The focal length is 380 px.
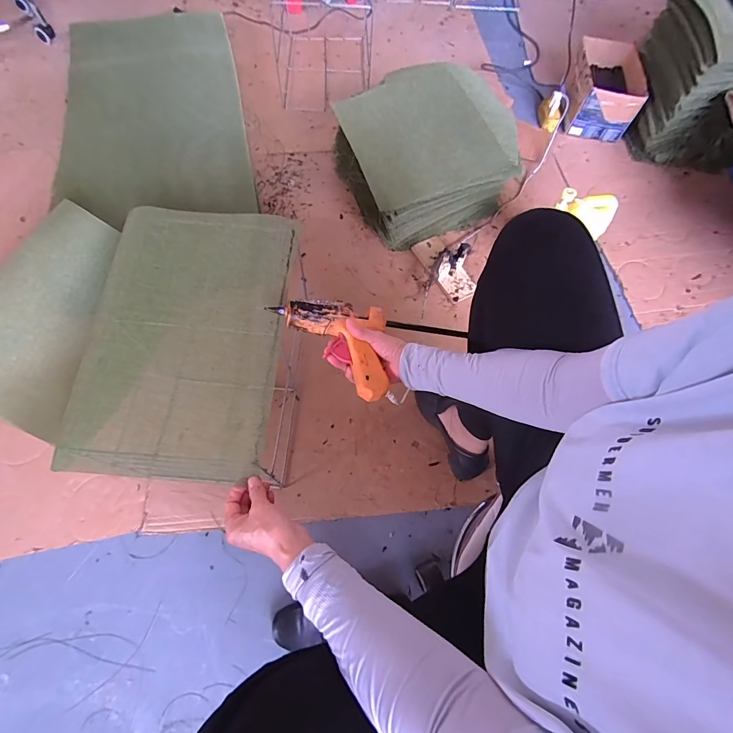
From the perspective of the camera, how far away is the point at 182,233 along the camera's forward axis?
26.25 inches

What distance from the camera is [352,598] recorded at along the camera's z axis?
1.191 ft

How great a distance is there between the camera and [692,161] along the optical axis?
1.138m

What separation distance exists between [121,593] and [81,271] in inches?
25.57

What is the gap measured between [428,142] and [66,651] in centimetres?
120.3

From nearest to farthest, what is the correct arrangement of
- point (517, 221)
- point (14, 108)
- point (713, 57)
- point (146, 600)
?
point (517, 221), point (146, 600), point (713, 57), point (14, 108)

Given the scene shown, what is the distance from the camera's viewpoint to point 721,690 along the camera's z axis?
0.503 ft

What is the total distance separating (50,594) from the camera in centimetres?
67.8

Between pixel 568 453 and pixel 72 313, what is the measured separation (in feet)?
3.177

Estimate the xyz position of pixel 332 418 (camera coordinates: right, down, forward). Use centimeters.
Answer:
(-7.3, 11.1, 81.6)

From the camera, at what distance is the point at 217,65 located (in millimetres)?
1215

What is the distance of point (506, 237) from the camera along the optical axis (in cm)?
51.4

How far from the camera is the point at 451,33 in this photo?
141.3cm

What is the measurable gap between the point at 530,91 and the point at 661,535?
4.988 feet

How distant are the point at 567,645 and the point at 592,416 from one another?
0.201 m

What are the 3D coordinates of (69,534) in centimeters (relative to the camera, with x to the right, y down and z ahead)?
(-55.6, 31.5, 71.2)

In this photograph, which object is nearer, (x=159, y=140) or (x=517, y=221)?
(x=517, y=221)

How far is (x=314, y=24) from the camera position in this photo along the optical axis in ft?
4.448

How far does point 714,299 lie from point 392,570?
105.6 cm

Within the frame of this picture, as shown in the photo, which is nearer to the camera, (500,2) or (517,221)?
(517,221)

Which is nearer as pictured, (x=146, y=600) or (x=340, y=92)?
(x=146, y=600)

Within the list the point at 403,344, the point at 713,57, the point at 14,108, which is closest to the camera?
the point at 403,344

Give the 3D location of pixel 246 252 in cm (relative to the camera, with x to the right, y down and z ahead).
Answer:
(-20.4, -19.5, 64.7)
